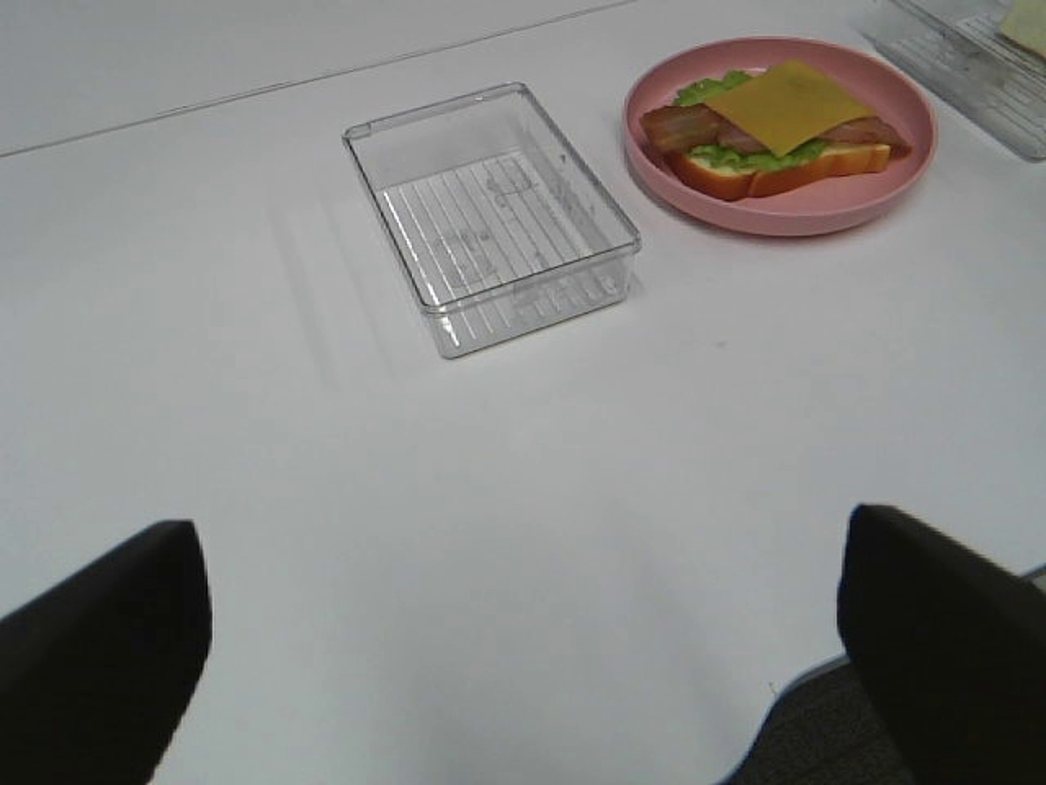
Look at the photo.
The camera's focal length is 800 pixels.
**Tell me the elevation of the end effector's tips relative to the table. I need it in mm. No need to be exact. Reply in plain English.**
To bring its tips level with the table, the hand must descend 244 mm.

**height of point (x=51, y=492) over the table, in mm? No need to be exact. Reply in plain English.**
Measured up from the table, point (x=51, y=492) is at 0 mm.

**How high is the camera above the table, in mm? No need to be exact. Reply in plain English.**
The lens's height over the table is 356 mm.

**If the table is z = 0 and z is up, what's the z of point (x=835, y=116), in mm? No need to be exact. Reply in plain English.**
Point (x=835, y=116) is 36 mm above the table.

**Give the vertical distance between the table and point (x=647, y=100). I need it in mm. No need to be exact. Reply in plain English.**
Point (x=647, y=100) is 19 mm above the table.

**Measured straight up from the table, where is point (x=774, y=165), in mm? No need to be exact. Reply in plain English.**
Point (x=774, y=165) is 26 mm above the table.

